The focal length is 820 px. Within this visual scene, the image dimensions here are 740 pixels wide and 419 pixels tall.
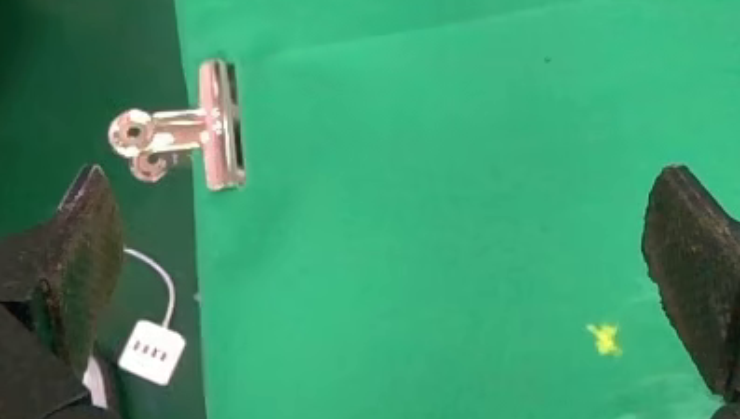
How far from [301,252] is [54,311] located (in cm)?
27.0

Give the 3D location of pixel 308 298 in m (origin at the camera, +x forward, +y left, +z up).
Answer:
(0.373, 0.029, -0.040)

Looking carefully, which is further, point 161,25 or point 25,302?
point 161,25

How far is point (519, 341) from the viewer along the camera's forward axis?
0.360 meters

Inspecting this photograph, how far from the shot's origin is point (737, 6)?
42.2 cm

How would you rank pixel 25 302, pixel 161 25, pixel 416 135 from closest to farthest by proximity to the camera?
1. pixel 25 302
2. pixel 416 135
3. pixel 161 25

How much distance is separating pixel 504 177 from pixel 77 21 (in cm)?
128.7

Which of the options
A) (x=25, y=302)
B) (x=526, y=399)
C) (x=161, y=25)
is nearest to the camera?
(x=25, y=302)

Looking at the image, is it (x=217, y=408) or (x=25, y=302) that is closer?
(x=25, y=302)

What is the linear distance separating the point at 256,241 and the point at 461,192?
0.100 m

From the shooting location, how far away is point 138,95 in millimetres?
1413

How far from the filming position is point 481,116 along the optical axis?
0.404 m

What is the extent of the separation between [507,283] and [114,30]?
127.0 cm

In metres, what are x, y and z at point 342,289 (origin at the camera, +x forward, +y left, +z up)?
(0.374, 0.013, -0.036)

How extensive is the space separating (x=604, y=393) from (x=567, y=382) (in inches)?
0.60

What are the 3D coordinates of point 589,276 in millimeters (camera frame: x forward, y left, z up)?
(370, -97, -29)

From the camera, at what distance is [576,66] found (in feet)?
1.354

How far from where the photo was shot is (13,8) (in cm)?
148.8

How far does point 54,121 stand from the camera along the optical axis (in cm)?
139.6

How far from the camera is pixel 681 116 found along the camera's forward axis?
0.398 meters

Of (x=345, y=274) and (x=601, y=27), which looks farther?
(x=601, y=27)

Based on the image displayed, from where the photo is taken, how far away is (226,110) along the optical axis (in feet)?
1.289
